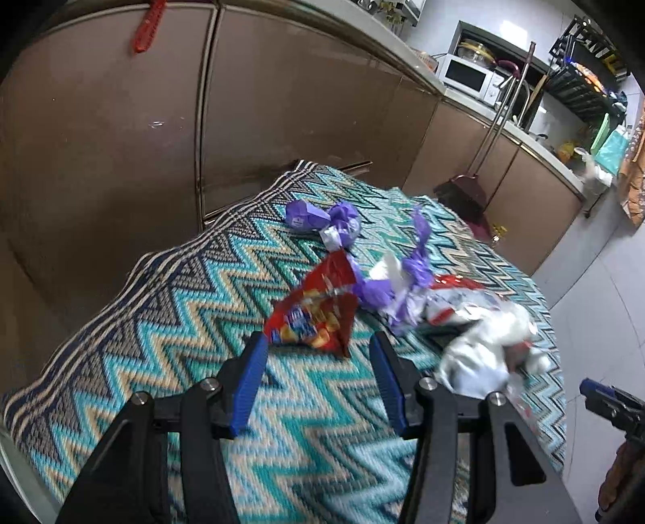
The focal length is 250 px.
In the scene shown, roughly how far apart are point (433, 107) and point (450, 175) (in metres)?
0.36

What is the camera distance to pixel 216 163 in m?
0.30

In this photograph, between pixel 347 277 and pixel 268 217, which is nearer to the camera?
pixel 347 277

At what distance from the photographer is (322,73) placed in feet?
1.05

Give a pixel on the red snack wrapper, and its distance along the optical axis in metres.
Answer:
(317,308), 0.173 metres

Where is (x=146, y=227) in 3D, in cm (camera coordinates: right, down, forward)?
(-22.2, -5.6, 26.0)

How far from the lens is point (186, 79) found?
0.18 m

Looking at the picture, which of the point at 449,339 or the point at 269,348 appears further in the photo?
the point at 449,339

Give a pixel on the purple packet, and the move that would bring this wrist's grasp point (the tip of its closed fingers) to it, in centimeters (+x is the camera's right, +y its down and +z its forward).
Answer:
(302, 215), offset (-1.8, -9.8, 14.6)

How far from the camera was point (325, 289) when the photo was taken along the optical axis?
0.17m

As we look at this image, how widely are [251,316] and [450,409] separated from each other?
0.17 meters

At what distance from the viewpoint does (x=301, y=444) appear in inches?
5.56

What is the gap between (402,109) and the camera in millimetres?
647

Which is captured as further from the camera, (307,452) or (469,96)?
(469,96)

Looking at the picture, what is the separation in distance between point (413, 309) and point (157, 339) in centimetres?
23.1

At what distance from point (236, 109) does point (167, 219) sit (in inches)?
6.77

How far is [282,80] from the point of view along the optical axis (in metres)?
0.28

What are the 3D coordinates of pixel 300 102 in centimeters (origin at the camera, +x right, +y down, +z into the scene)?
(-3.1, -27.5, 33.7)

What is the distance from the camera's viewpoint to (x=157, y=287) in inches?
7.50
